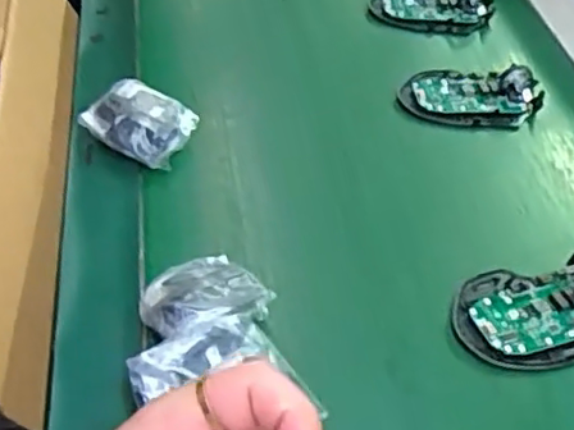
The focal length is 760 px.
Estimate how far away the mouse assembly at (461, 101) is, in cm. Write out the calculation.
Endpoints: (396, 96), (545, 96)
Real span ≈ 12.5 cm
Apparent span = 545 - 396 = 149 px
Depth = focal length × real span / apparent span = 760 × 12.5 / 149 = 63.8 cm
